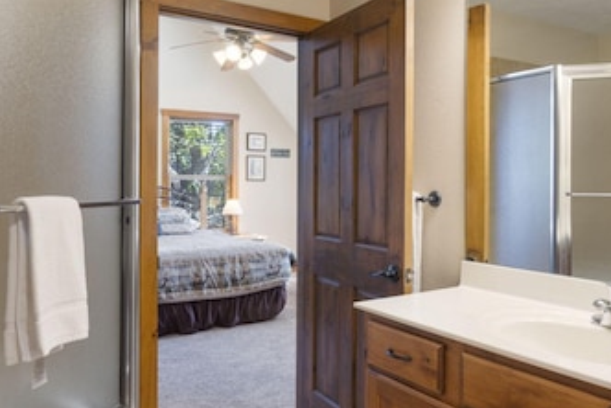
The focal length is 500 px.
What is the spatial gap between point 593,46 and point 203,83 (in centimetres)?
553

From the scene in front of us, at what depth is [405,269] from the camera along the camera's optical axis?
2.01 metres

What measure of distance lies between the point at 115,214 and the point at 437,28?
1521 millimetres

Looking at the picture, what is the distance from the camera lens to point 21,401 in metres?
1.27

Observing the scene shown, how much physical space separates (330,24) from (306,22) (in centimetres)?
26

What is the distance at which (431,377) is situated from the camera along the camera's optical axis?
1537 millimetres

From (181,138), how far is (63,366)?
5.45 meters

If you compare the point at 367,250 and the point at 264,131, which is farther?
the point at 264,131

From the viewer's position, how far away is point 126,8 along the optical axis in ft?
5.71

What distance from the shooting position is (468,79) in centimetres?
204

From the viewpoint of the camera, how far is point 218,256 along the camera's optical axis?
4.45m

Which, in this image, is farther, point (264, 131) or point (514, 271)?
point (264, 131)

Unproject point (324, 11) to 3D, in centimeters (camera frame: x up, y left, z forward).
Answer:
(107, -10, 274)

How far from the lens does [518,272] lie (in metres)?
1.90

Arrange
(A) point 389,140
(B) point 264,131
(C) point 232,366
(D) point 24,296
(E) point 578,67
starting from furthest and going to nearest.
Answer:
(B) point 264,131
(C) point 232,366
(A) point 389,140
(E) point 578,67
(D) point 24,296

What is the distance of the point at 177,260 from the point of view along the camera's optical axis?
4.26 metres

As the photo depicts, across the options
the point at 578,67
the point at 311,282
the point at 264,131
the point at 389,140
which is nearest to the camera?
the point at 578,67

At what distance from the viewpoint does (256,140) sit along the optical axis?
7128 mm

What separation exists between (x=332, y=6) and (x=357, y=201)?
1.17 meters

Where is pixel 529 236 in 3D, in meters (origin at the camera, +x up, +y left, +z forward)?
(-0.11, -0.81, 1.88)

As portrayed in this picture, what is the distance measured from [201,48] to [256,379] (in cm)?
453

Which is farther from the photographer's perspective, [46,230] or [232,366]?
[232,366]

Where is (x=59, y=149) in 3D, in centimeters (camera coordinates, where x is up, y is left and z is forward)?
(16, 71, 140)
